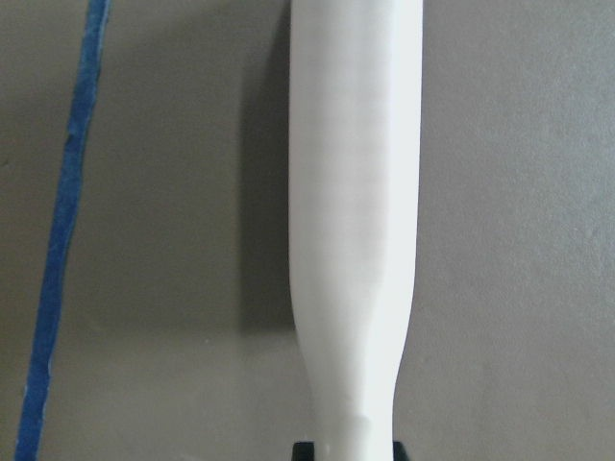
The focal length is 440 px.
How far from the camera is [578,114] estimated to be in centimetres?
19.2

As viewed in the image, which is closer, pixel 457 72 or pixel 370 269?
pixel 370 269

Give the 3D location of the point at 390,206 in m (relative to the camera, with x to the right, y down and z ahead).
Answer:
(0.023, -0.007, 0.125)

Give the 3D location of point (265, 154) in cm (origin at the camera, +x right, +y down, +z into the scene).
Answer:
(-1.9, -3.2, 19.2)

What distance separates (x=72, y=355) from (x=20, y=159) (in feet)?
0.287

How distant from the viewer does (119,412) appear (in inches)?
7.62

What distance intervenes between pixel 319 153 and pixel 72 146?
4.86 inches

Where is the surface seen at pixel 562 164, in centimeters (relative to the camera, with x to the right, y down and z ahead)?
(11.0, -2.8, 19.3)

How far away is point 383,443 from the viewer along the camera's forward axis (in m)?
0.113

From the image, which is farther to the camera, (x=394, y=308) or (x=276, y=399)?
(x=276, y=399)

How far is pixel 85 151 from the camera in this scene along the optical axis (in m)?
0.191

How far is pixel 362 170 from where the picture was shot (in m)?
0.124

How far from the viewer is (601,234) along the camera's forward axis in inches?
7.62

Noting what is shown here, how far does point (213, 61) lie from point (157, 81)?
1.01 inches

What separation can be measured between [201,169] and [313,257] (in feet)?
0.292

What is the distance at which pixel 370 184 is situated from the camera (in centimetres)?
12.4

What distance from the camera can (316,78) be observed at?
0.128m

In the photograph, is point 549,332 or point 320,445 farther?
point 549,332

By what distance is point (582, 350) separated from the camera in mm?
195

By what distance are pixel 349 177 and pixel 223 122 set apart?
8.8 centimetres

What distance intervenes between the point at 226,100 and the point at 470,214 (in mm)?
116
